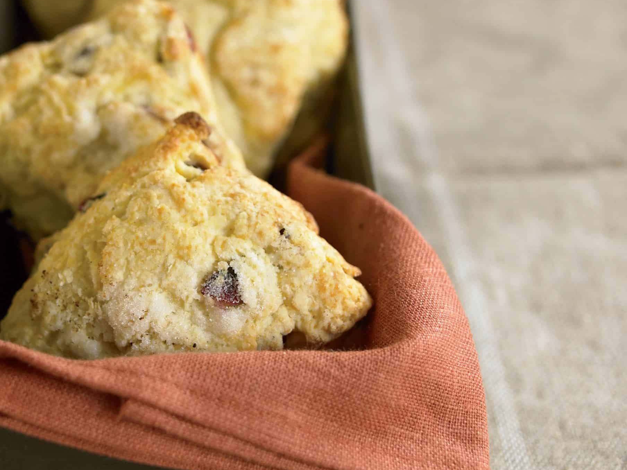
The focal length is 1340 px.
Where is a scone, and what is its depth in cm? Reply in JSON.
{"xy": [185, 264], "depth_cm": 36.3}
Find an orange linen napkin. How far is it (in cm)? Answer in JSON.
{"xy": [287, 398], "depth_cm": 34.7}
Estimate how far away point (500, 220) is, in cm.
51.9
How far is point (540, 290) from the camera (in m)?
0.489
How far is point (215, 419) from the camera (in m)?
0.342
